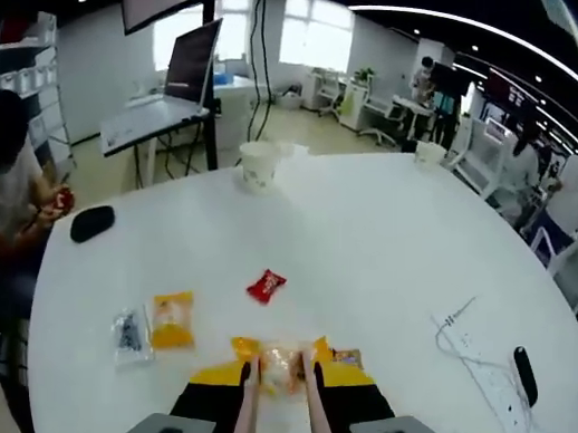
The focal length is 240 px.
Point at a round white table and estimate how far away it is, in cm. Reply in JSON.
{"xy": [391, 255], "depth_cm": 35.5}
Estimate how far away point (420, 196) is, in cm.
50.4
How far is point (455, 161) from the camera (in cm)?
142.7
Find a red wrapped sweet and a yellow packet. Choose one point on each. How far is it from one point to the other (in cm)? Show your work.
Red wrapped sweet: at (266, 285), depth ~ 28.4 cm
Yellow packet: at (173, 318), depth ~ 22.9 cm
Offset in the image plane ~ 10.2 cm
Depth offset = 28.4 - 22.9 = 5.5 cm
Straight-line distance = sqrt(offset in the image plane**2 + depth offset**2) = sqrt(10.2**2 + 5.5**2) = 11.6 cm
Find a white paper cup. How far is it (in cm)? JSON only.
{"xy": [257, 165], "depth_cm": 38.8}
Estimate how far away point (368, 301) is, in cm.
29.1
